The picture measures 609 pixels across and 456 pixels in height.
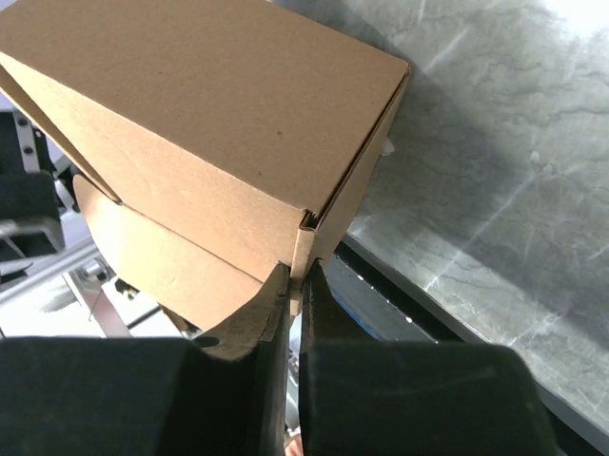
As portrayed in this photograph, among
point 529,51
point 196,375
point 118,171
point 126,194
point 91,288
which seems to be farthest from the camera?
point 91,288

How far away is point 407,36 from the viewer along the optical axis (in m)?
0.107

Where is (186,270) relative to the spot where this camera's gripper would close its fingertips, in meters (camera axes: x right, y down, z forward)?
(-0.059, 0.004, 0.042)

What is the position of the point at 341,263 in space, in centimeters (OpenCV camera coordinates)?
(2.0, 2.5, 24.9)

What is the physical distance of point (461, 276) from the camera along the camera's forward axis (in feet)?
0.480

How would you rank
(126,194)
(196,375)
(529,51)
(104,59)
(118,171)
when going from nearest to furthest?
(196,375)
(529,51)
(104,59)
(118,171)
(126,194)

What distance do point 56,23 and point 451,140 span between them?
125 millimetres

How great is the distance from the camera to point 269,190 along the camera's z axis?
0.313ft

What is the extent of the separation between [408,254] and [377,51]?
91mm

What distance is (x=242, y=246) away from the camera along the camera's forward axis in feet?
0.477

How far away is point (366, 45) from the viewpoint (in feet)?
0.379

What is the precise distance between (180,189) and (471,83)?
0.309 ft

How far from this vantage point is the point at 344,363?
32 millimetres

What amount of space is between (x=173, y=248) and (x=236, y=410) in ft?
0.475

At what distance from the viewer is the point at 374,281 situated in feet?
0.737

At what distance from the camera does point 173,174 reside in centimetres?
11.7

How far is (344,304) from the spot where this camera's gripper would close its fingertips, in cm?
14.8

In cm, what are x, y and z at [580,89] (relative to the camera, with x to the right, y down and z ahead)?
(5.6, -2.9, 7.7)

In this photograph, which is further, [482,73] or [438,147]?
[438,147]

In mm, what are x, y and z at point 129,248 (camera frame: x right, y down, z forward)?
(-100, 12, 205)

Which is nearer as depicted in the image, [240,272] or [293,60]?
[293,60]

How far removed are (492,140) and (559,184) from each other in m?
0.020

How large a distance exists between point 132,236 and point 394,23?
0.531 ft

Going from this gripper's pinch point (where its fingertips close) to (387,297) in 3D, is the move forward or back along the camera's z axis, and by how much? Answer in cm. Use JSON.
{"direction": "forward", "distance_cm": 6.9}

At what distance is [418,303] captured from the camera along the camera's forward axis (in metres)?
0.197

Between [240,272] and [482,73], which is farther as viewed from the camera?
[240,272]

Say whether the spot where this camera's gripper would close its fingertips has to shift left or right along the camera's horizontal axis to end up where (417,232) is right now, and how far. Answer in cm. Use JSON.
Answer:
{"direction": "right", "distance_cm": 4.9}
